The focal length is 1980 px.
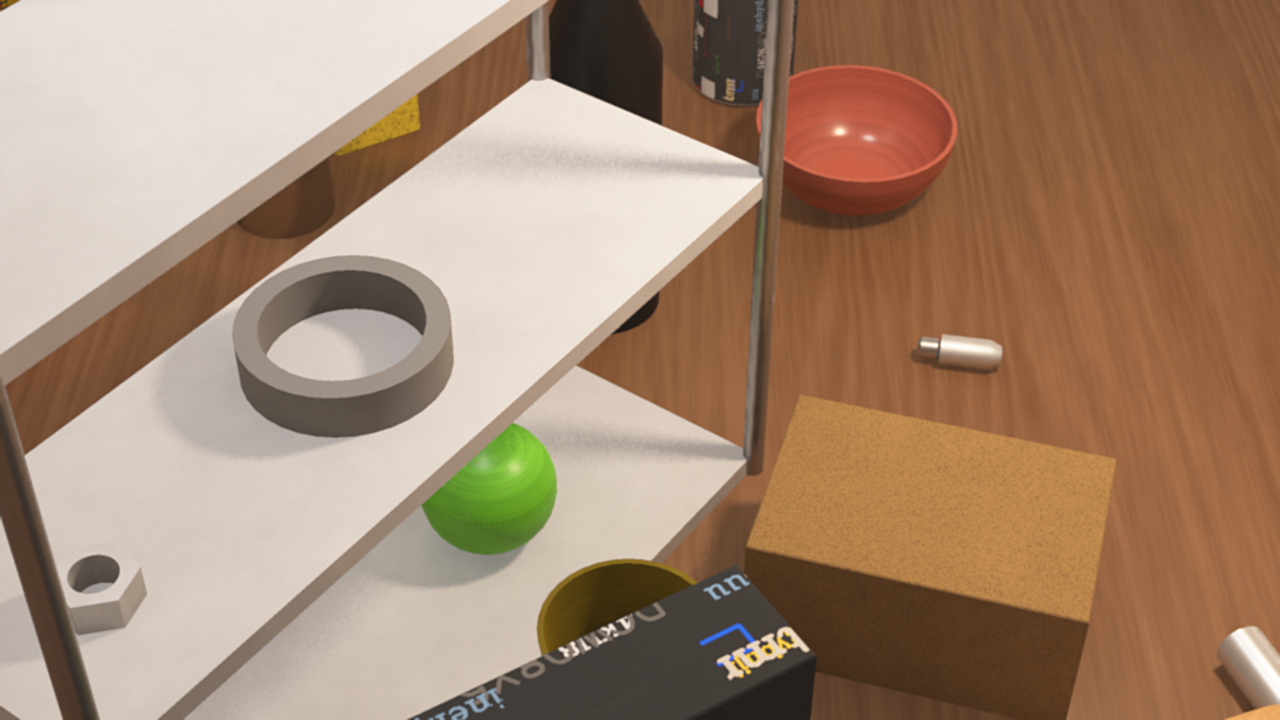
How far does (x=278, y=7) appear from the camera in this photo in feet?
2.482

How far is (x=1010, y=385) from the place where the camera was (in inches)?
47.99

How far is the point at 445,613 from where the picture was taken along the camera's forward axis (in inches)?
41.95

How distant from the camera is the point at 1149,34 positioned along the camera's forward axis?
151.1 cm

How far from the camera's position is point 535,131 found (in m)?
1.046

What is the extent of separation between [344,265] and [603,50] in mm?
262

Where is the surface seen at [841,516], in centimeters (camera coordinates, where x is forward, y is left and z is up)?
(101.9, -10.3, -8.0)

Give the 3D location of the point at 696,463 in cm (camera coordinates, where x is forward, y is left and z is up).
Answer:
(115.1, -3.3, -6.0)

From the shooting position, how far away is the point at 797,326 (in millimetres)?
1259

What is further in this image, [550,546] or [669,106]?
[669,106]

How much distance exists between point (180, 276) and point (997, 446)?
553mm

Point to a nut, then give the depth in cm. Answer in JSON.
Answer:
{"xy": [106, 602], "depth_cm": 78.1}

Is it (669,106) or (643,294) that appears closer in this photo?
(643,294)

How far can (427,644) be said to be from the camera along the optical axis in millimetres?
1050

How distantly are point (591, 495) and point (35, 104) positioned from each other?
1.616ft

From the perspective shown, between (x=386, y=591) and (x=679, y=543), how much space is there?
0.167 m

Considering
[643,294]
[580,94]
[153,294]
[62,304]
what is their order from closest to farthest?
[62,304]
[643,294]
[580,94]
[153,294]

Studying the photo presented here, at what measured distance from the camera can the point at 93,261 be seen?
643 millimetres

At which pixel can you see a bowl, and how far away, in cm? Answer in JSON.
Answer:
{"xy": [863, 138], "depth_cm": 139.1}
